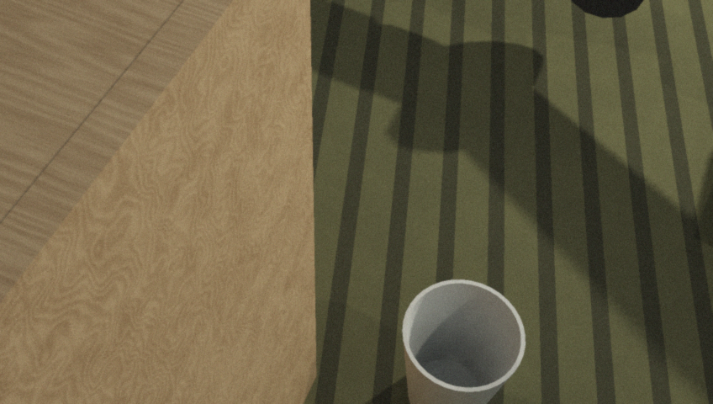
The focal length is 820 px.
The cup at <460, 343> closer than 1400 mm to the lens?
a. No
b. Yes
b
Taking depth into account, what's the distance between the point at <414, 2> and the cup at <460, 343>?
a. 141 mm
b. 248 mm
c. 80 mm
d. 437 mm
d
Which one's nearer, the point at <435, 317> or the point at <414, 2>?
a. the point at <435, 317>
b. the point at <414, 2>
a
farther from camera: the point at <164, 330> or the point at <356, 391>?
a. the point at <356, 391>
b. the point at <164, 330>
a
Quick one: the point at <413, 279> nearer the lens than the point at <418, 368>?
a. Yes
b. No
b
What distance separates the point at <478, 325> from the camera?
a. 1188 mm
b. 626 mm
b
